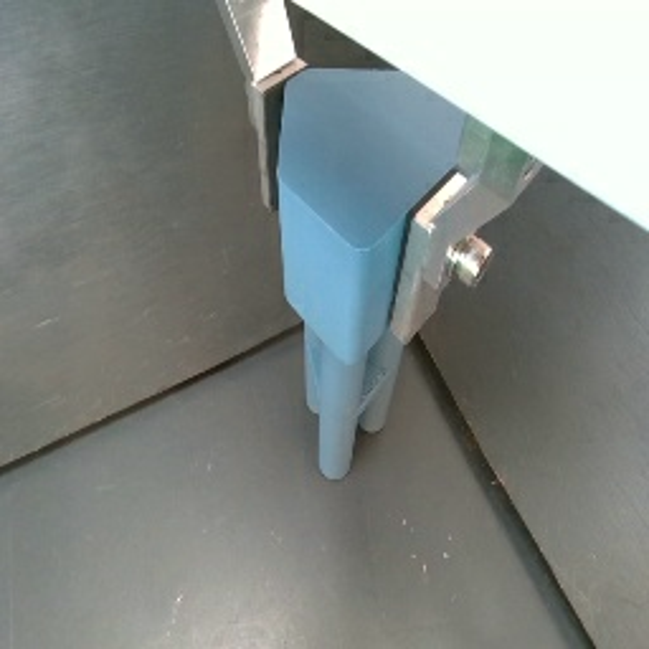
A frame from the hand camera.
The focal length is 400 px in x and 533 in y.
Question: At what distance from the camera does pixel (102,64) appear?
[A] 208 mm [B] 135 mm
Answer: [A] 208 mm

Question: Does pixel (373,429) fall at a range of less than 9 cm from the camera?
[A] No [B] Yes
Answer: [A] No

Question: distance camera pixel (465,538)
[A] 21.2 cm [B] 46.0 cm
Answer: [A] 21.2 cm

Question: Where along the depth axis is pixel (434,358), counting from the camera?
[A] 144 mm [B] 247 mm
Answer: [B] 247 mm

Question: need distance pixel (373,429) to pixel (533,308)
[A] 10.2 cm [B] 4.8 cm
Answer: [A] 10.2 cm

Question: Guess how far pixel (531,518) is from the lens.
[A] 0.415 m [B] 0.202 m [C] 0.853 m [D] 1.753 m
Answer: [B] 0.202 m

